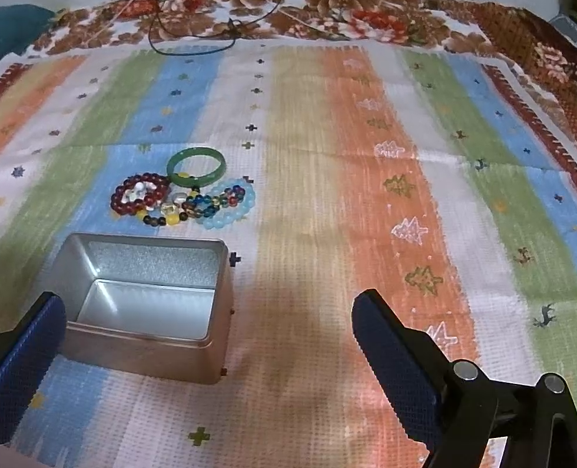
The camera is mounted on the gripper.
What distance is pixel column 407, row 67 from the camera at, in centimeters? 66.2
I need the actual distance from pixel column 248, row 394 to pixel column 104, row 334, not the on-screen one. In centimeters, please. 11.5
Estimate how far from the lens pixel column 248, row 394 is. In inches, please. 10.1
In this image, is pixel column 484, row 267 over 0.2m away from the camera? yes
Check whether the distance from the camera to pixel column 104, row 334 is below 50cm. yes
